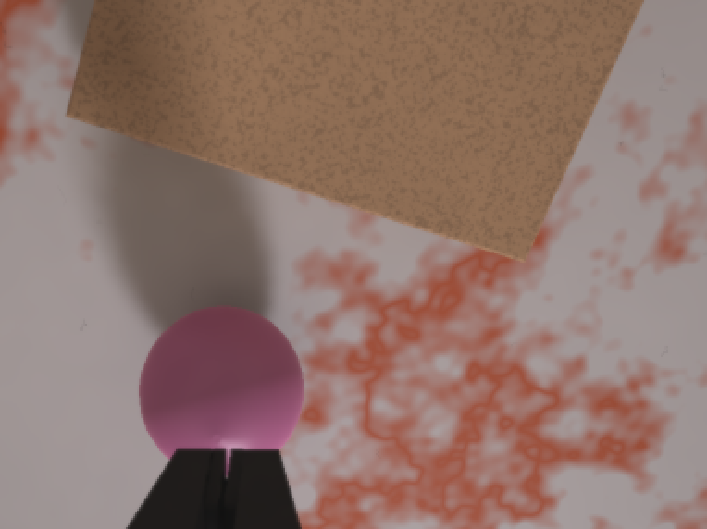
Question: Which is the more distant of the ball at <221, 383> and pixel <620, 104>?
Answer: Pixel <620, 104>.

Question: What depth would a depth sensor at the camera report for pixel <445, 433>?
Answer: Roughly 197 mm.

Question: Which of pixel <334, 337> and pixel <198, 424> is at the front, depth-wise?
Answer: Pixel <198, 424>.

Question: Give me the depth of pixel <556, 52>.
Answer: Roughly 136 mm.

Question: Is pixel <509, 474> nearer than 500 mm to the camera or not?
Answer: Yes.

Question: How far is the ball at <221, 383> located from pixel <404, 17>?
Answer: Roughly 86 mm.

Question: How far would I have to move to get from pixel <509, 474> to pixel <198, 424> in a straight line?
Answer: Roughly 105 mm.

